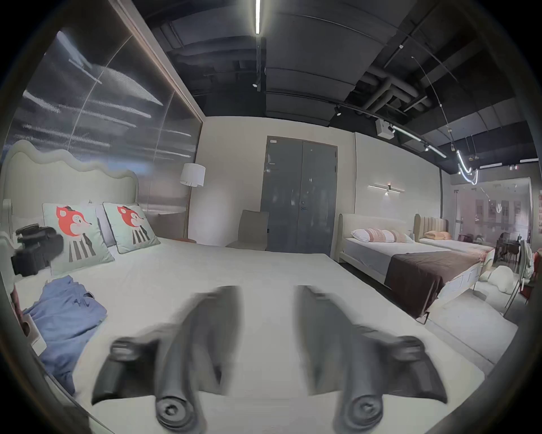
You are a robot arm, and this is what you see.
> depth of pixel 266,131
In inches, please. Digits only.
113.6
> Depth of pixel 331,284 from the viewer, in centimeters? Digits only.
73.8
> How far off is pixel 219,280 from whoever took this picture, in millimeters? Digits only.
692
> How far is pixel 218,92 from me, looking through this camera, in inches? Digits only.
110.5
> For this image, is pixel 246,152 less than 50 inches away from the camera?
nope
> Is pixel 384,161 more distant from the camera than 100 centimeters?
yep
